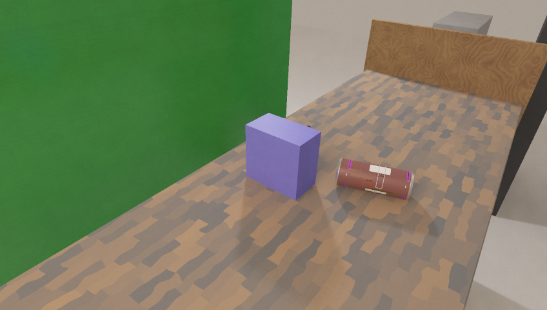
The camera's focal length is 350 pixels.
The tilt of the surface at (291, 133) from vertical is 90°.
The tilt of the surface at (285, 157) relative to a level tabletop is 90°.
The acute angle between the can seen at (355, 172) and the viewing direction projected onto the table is 72°.
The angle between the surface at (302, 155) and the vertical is 0°.
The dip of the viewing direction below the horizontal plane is 32°.
